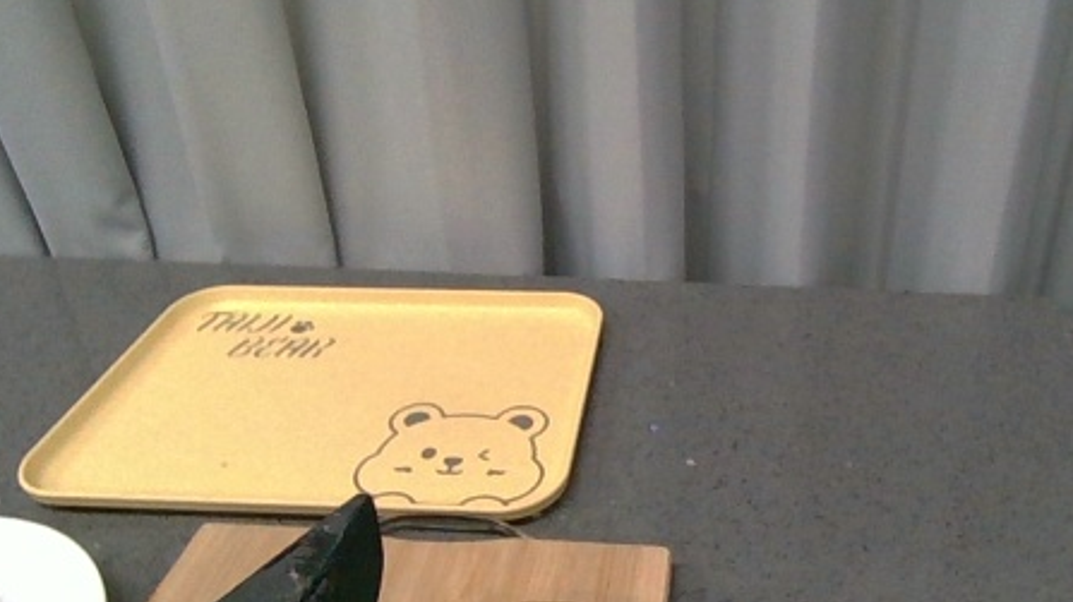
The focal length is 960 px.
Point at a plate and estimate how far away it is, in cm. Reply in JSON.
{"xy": [20, 572], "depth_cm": 44.3}
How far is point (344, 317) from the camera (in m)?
0.684
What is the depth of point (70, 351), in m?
0.650
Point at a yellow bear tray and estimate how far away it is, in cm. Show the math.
Location: (282, 401)
Endpoints: (84, 395), (583, 406)
Size in pixels = sqrt((583 - 84)**2 + (406 - 395)**2) = 499 px
True size ~ 30.9 cm
Distance from the camera = focal length * true size / size in pixels = 960 * 30.9 / 499 = 59.4 cm
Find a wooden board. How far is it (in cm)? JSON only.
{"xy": [430, 581], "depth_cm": 44.8}
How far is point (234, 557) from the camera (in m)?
0.461
